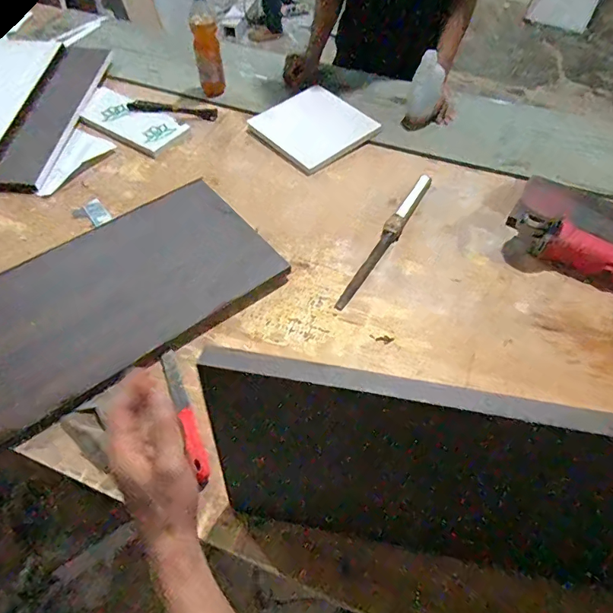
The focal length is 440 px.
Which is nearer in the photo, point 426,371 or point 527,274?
point 426,371

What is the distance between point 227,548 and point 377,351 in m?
0.359

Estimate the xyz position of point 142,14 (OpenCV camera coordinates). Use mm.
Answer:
(-653, -1163, 1761)

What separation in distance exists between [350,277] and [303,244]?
0.116 m

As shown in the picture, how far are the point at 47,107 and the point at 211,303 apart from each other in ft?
2.346

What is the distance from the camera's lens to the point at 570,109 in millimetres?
962

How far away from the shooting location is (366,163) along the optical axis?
1000 mm

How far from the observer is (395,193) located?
3.152 feet

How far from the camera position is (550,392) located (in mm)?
701

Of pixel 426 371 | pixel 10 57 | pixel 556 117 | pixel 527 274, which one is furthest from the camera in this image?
pixel 10 57

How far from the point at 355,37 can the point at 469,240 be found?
2.380ft

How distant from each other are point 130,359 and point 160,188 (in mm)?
406

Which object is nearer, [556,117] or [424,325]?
[424,325]

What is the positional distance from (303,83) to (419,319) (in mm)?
798

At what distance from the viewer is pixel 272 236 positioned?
849 millimetres

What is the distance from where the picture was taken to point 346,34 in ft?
3.966

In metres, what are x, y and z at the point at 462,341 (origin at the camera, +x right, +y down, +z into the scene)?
(0.262, 0.058, 0.745)

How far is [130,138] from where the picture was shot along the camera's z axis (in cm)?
104.2

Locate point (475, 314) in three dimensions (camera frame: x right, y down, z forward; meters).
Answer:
(0.295, 0.014, 0.769)

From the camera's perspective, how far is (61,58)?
115.5 centimetres

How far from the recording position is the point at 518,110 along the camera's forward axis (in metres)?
1.026

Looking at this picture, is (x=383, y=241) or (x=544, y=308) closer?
(x=544, y=308)

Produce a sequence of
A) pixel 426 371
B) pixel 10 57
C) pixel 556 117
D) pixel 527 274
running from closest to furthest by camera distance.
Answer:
1. pixel 426 371
2. pixel 527 274
3. pixel 556 117
4. pixel 10 57
